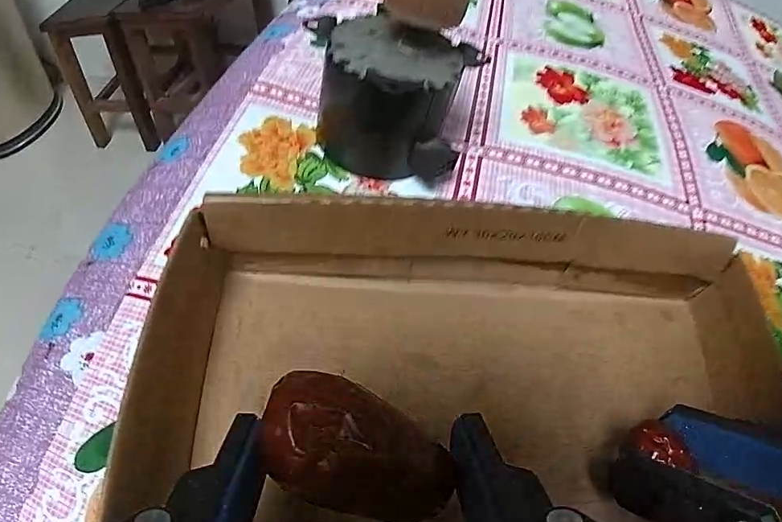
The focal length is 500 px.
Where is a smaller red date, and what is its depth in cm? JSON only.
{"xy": [652, 444], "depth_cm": 12.0}
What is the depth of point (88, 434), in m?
0.147
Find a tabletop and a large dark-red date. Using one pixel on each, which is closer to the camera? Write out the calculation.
Tabletop: pixel (624, 126), depth ≈ 24.2 cm
Large dark-red date: pixel (354, 460), depth ≈ 9.9 cm
Compare the depths: 9.9 < 24.2
Answer: large dark-red date
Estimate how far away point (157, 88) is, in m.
1.158
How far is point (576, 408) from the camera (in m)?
0.153
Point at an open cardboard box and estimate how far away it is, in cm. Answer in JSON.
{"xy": [463, 247], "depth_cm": 16.2}
